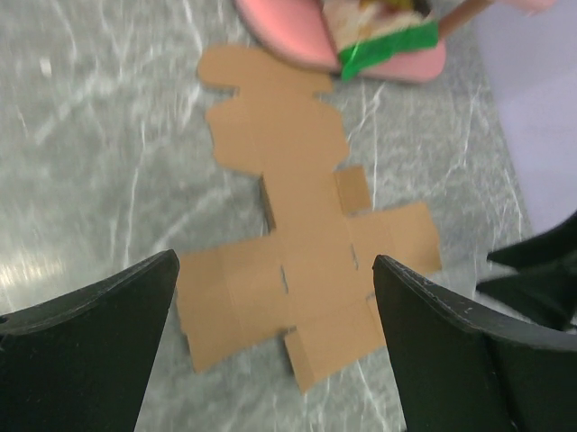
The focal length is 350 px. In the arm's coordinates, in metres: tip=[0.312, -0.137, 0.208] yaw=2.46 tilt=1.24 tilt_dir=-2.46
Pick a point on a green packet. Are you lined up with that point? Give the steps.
Green packet: at (371, 31)
Going straight down, the gripper lands at: (162, 293)
Error right in the picture ~ 0.184 m
Error up in the picture ~ 0.313 m
Picture right, in the arm's axes = (cos(yaw), sin(yaw)) = (cos(2.46), sin(2.46)) = (-0.777, 0.630)
Picture up, in the arm's axes = (-sin(yaw), cos(yaw)) = (-0.630, -0.777)
Move = error right * picture right + error up * picture up = 0.184 * (-0.777, 0.630) + 0.313 * (-0.630, -0.777) = (-0.340, -0.127) m
Goal = tip + move = (0.312, -0.137) + (-0.340, -0.127) = (-0.028, -0.264) m
Distance to move = sqrt((-0.340)**2 + (-0.127)**2) = 0.363 m
Lined up (within 0.02 m)? 0.363 >= 0.02, so no
